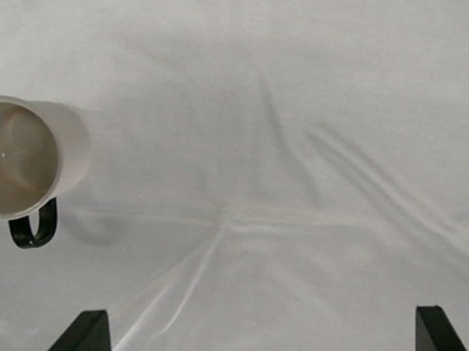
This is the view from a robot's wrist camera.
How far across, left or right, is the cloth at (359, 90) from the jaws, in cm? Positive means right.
+6.6
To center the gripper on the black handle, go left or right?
left
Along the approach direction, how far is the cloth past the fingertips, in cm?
29.6
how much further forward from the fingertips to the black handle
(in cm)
26.8
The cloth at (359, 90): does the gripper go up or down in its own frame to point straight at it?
up
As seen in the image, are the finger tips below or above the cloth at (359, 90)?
below
